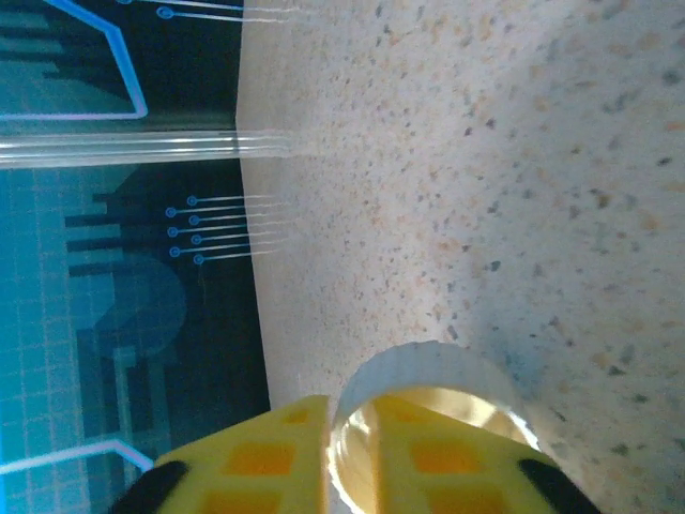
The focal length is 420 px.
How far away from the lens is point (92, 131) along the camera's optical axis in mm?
709

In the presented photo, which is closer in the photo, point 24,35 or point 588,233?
point 588,233

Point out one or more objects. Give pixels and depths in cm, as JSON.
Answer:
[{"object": "ribbed cap", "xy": [423, 369], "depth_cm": 8.8}]

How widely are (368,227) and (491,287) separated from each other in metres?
0.08

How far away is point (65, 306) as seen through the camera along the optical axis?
27.16 inches

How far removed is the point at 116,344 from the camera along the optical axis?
27.63 inches

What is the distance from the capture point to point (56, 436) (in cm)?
65.9

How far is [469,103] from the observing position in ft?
0.32

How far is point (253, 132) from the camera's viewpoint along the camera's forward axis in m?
0.51

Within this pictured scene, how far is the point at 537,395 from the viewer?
8.6cm

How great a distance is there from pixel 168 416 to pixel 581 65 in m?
0.78

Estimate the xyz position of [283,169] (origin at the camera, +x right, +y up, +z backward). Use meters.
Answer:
(-0.049, 0.074, -0.340)

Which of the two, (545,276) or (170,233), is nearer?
(545,276)

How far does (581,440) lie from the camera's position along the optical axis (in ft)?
0.25

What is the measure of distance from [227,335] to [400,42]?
0.70 m

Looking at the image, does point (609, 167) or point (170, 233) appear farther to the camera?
point (170, 233)

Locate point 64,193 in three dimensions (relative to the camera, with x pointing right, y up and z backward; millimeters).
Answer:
(-482, 117, -716)

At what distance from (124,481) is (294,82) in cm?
70.6
